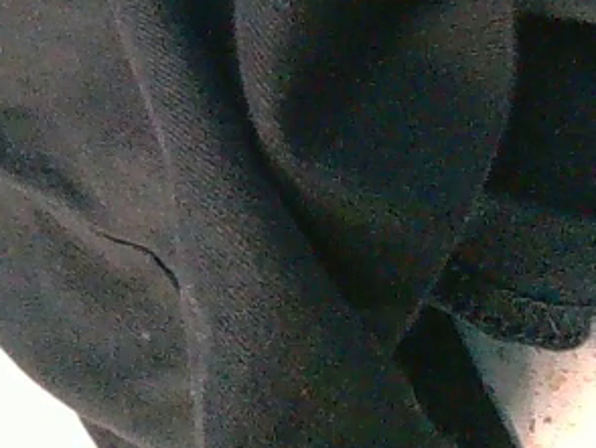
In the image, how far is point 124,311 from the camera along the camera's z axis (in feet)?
0.61

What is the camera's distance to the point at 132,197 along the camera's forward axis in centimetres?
18.0

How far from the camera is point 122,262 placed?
0.615 feet

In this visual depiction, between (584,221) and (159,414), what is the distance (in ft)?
0.32

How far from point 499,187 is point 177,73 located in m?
0.05

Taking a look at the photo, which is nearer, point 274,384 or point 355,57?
point 274,384

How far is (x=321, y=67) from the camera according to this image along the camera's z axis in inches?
4.83

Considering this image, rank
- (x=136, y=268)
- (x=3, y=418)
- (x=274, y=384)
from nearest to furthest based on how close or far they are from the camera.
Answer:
1. (x=274, y=384)
2. (x=136, y=268)
3. (x=3, y=418)

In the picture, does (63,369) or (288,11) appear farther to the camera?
(63,369)

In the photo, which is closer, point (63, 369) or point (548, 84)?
point (548, 84)

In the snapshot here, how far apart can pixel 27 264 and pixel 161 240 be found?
0.182 ft

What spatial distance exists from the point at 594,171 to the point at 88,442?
17.7 cm

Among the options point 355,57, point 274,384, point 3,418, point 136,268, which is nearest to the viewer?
point 274,384

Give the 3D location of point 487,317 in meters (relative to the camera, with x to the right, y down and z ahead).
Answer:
(0.029, 0.015, 0.133)

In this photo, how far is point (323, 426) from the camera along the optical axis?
0.349 feet

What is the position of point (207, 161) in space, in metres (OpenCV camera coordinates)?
(-0.014, -0.009, 0.118)

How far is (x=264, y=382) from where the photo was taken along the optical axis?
0.349 ft

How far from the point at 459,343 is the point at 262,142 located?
0.06m

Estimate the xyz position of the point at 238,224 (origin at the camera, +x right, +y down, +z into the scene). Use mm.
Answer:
(-9, 0, 113)

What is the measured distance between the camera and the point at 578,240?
4.95 inches

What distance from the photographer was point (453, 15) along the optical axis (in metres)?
0.12

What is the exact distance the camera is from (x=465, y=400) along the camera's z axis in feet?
0.51
